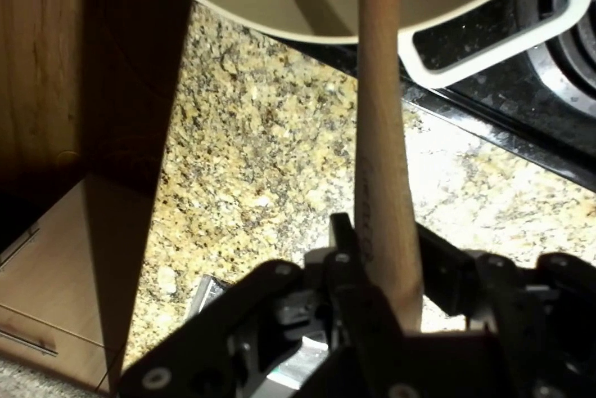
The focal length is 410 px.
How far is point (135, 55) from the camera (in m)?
1.352
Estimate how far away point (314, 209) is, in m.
0.495
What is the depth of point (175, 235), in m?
0.578
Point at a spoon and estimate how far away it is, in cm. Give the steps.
Pixel: (380, 141)
Edge pixels: (356, 168), (407, 164)
Size in the image = √((407 − 356)² + (168 − 164)²) = 51 px
Actual size ≈ 1.8 cm
Depth = focal length × actual size ÷ size in the image = 410 × 1.8 ÷ 51 = 14.5 cm
